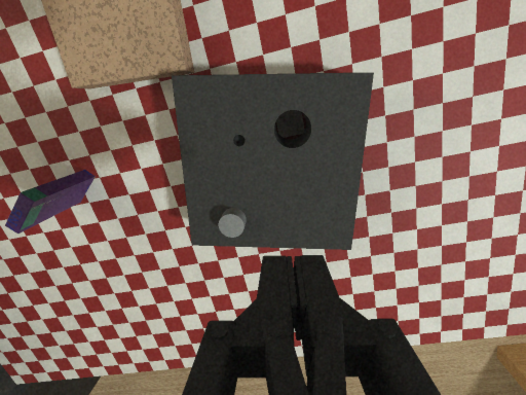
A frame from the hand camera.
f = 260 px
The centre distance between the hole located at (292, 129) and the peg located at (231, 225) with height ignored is 96 millimeters.
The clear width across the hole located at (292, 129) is 30 millimeters.
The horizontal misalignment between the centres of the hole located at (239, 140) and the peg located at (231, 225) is 72 millimeters.
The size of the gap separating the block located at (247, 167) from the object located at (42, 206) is 120 millimeters.
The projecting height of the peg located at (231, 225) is 14 millimeters.
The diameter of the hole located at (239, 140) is 10 millimeters.
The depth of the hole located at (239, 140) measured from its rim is 8 millimeters.
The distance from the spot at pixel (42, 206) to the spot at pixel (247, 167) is 189 millimeters.
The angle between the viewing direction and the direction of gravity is 21 deg.
